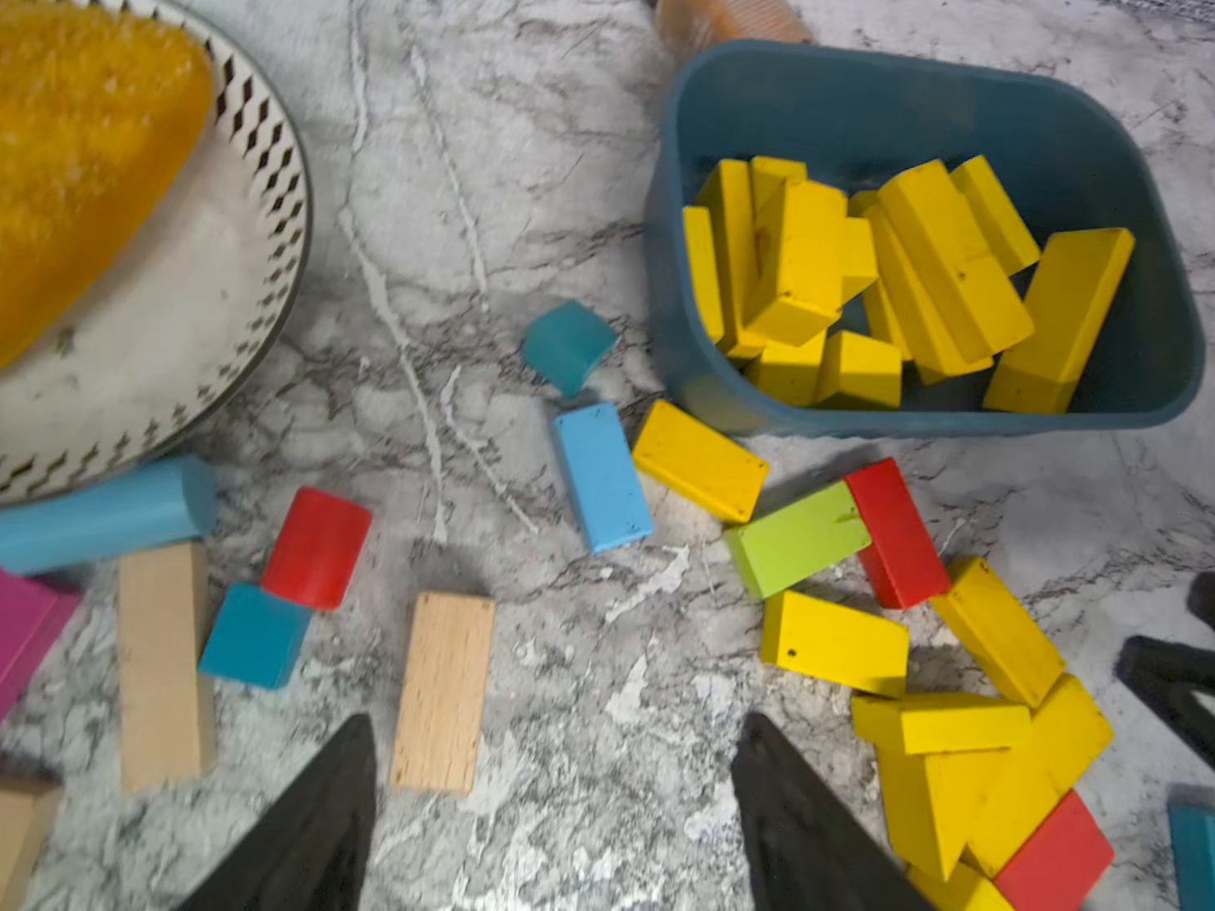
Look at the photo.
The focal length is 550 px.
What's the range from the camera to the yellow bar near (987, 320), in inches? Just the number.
9.6
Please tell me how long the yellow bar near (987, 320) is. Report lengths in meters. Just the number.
0.087
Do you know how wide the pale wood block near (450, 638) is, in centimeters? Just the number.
2.7
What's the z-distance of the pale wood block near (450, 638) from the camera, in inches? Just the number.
7.6
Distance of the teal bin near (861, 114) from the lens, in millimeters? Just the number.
272
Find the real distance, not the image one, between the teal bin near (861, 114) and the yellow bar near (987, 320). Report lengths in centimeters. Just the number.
11.1
